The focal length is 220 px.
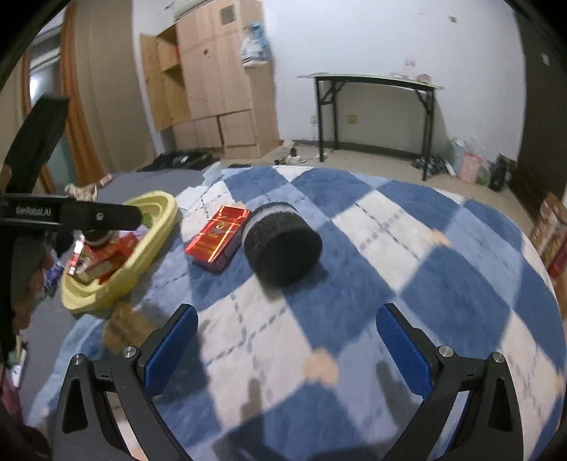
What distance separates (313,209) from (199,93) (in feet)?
6.715

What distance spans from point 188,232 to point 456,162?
203.3 cm

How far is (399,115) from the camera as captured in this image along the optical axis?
1.510 metres

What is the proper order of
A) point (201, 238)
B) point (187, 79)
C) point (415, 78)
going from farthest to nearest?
point (187, 79), point (415, 78), point (201, 238)

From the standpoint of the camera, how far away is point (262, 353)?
0.652ft

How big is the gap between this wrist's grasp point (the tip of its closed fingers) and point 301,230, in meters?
0.088

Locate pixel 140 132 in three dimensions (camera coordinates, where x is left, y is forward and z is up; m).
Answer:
(1.563, 1.765, 1.143)

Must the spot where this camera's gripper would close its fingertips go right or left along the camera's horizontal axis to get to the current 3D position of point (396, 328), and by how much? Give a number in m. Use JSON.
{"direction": "right", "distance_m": 0.052}

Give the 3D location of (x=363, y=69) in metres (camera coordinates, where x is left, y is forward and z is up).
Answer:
(-0.660, 1.370, 1.448)

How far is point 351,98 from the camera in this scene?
1.598m

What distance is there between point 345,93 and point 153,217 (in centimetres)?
191.0

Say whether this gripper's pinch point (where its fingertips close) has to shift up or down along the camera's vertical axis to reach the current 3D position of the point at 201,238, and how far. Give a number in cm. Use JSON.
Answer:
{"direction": "up", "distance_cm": 3.8}

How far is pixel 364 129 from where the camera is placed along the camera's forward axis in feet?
5.733

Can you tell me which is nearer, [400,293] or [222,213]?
[400,293]

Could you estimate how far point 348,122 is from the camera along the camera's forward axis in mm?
1768

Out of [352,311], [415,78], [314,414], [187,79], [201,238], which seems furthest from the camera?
[187,79]

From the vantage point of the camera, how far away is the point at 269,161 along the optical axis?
5.914 ft

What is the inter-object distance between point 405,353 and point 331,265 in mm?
190

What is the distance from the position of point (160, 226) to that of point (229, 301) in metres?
0.168

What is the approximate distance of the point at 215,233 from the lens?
0.933 ft

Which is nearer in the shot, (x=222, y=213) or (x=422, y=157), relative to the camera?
(x=222, y=213)

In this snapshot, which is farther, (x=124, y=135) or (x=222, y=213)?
(x=124, y=135)

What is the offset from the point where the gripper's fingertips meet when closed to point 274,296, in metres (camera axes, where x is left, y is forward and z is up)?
(0.014, 0.118, -0.029)

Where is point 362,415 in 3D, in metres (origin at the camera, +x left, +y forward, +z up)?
(-0.066, 0.136, -0.152)

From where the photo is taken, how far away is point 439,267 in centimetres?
22.8

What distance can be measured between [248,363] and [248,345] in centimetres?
2.0

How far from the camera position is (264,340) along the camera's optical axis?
20.9 centimetres
